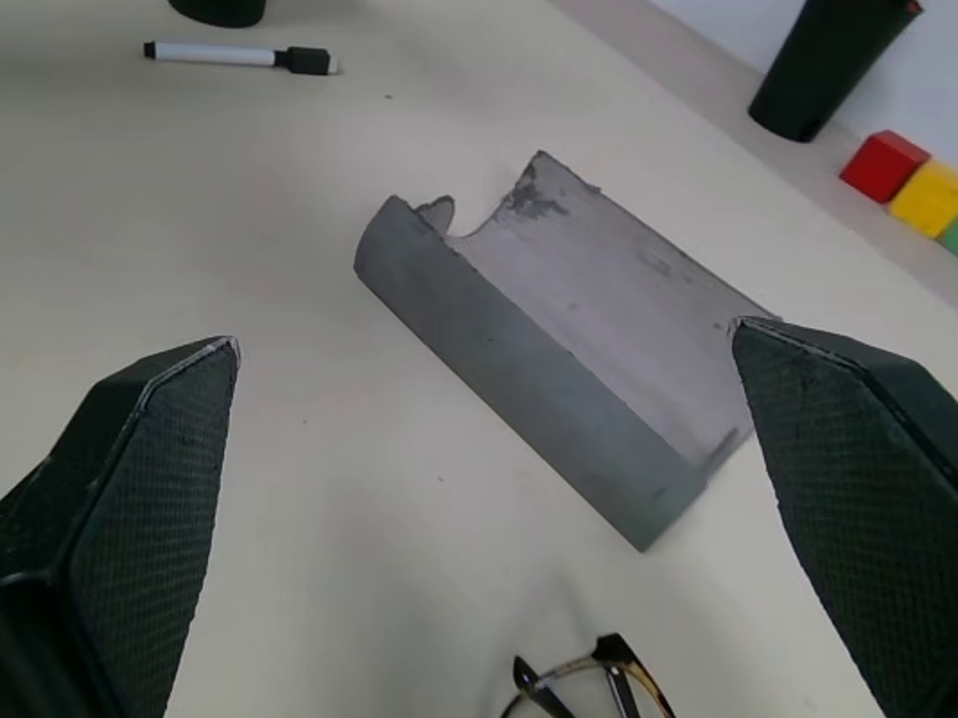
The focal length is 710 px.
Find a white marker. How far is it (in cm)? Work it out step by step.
Location: (302, 60)
Edge pixels: (144, 47), (337, 63)
Apparent span = √((337 - 144)² + (63 - 47)²) = 194 px
True span ≈ 10.9 cm
Depth = focal length · true span / apparent span = 710 · 10.9 / 194 = 39.9 cm
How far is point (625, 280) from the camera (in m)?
0.32
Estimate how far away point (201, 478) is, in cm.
8.6
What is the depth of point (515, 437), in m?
0.25
